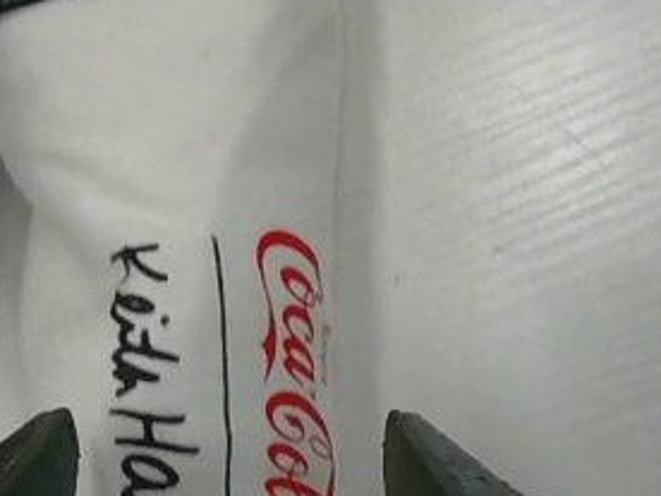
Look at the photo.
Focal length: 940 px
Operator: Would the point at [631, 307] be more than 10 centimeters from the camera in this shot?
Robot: Yep
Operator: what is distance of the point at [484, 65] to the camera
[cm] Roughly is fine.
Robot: 19 centimeters
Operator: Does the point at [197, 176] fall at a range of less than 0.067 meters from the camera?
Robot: Nope
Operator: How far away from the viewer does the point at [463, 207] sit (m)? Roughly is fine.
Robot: 0.19 meters
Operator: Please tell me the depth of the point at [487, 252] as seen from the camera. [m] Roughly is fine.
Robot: 0.19 meters
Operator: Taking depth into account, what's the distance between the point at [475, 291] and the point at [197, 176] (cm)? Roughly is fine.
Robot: 6 centimeters
